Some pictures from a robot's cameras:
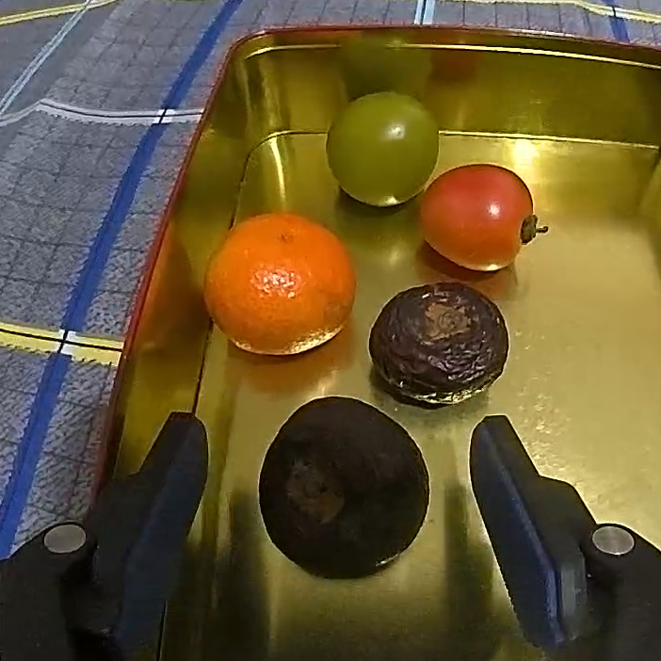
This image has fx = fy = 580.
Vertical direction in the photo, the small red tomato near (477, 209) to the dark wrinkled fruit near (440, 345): down.
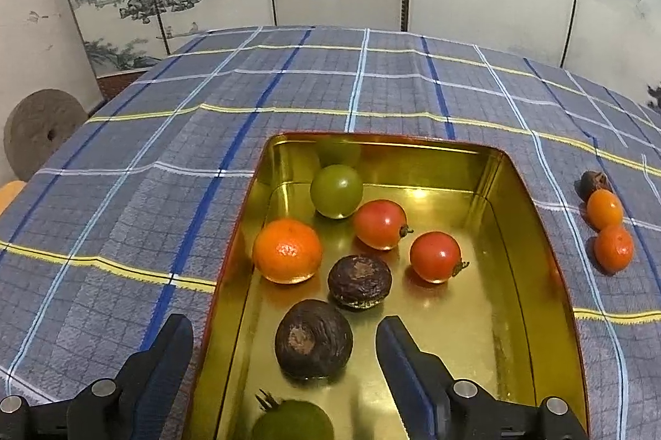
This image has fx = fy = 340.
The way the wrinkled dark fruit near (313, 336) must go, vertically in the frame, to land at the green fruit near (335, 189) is up.
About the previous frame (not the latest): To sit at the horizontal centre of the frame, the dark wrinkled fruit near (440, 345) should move left.
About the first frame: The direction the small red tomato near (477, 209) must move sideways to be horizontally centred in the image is left.
